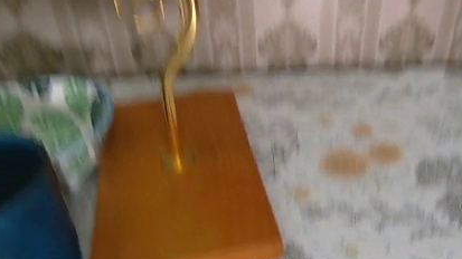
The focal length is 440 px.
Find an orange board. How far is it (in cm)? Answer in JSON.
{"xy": [167, 224], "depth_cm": 29.0}
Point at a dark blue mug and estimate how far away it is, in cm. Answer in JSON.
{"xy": [8, 255], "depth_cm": 21.2}
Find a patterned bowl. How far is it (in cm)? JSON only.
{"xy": [65, 112], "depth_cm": 37.3}
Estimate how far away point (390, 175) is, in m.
0.362
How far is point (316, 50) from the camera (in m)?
0.511
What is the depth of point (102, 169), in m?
0.333
